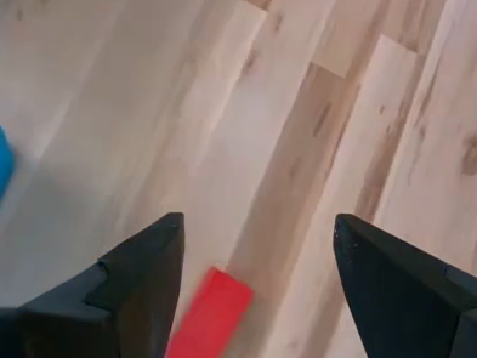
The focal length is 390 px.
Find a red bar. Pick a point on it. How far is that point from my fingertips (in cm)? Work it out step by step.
Where the fingertips would meet: at (267, 233), depth ≈ 11.0 cm
Red bar: at (209, 337), depth ≈ 23.6 cm
Ahead = object depth - fingertip depth = 23.6 - 11.0 = 12.6 cm
Right of the fingertips ≈ -2.3 cm
Down from the fingertips ≈ 8.5 cm
Straight-line distance = sqrt(ahead^2 + right^2 + down^2) = sqrt(12.6^2 + (-2.3)^2 + 8.5^2) = 15.4 cm
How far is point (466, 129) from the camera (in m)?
0.31
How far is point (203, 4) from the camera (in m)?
0.28
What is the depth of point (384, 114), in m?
0.30
